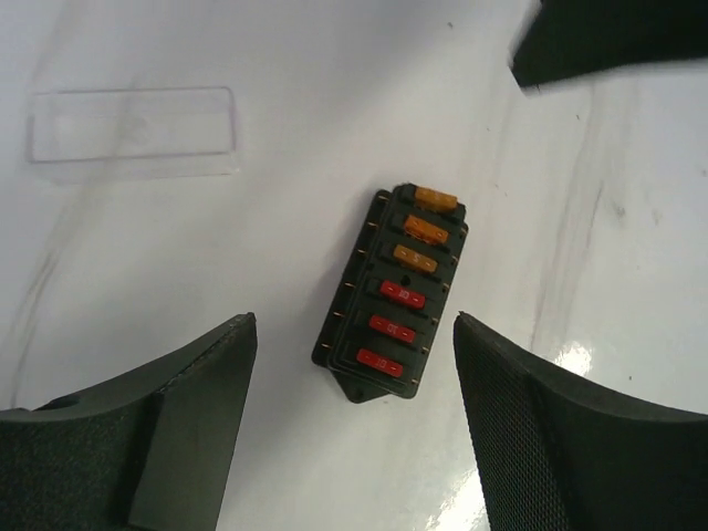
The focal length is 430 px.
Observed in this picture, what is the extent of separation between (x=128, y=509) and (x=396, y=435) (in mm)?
153

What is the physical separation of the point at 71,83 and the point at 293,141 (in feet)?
0.382

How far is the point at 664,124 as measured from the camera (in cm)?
26.1

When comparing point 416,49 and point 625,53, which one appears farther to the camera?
point 416,49

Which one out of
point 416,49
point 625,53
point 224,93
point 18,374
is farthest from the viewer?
point 416,49

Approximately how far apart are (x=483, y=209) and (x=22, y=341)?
0.753ft

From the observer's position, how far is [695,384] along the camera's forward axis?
8.93 inches

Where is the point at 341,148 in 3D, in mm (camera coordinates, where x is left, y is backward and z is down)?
(6, -229, -63)

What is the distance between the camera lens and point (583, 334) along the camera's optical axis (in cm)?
22.4

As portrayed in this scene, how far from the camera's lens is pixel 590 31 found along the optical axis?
9.6cm

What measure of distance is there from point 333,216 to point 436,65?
0.365 ft

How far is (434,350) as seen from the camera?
0.212 m

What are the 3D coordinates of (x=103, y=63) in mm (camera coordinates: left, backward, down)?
(130, -223, -106)

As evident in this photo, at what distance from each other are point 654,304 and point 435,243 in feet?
0.446

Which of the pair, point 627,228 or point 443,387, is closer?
point 443,387

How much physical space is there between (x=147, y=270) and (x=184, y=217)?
3.1 cm

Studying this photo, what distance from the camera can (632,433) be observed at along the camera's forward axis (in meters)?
0.054

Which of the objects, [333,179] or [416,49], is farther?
[416,49]

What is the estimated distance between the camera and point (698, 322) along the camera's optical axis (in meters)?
0.235

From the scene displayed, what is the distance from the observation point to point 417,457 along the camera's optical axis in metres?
0.200

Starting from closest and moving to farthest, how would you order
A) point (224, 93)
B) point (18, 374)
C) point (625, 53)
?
point (625, 53), point (18, 374), point (224, 93)

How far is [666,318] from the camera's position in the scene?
233 millimetres

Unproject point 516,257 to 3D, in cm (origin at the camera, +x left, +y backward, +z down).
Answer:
(-8.6, -22.8, -0.5)
